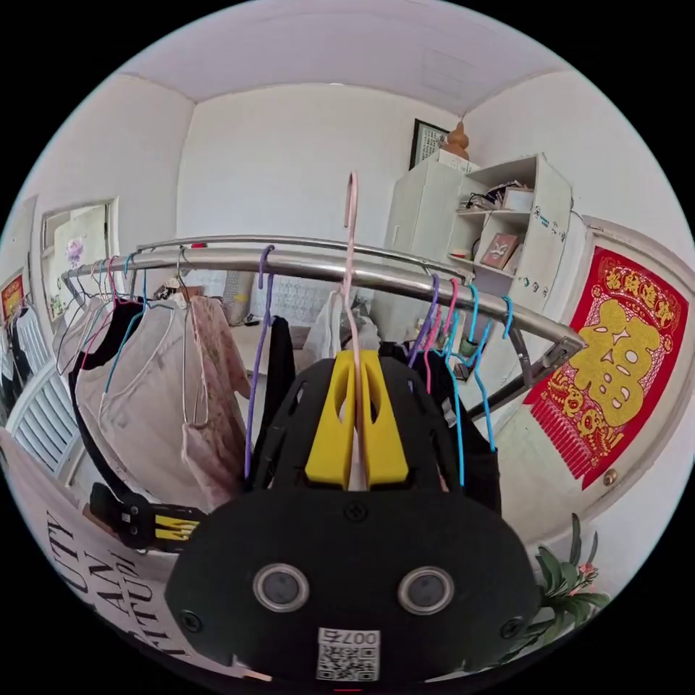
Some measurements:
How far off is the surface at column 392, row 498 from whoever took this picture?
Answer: The camera is 4.7 centimeters from the surface at column 392, row 498.
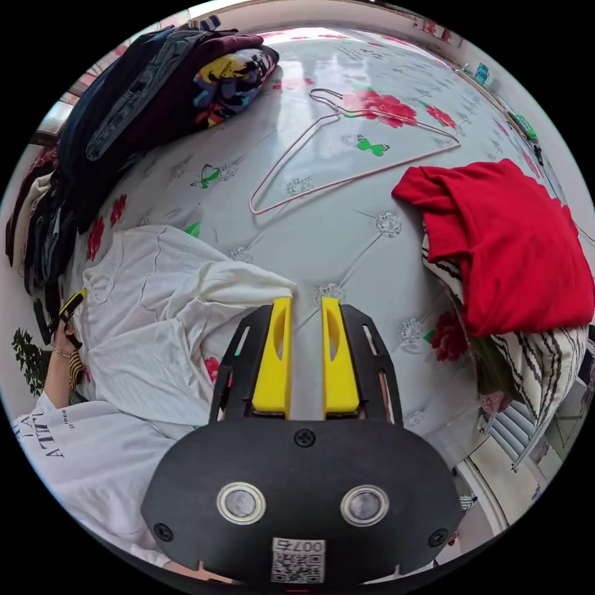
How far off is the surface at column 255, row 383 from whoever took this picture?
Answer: The camera is 6.6 centimeters from the surface at column 255, row 383.
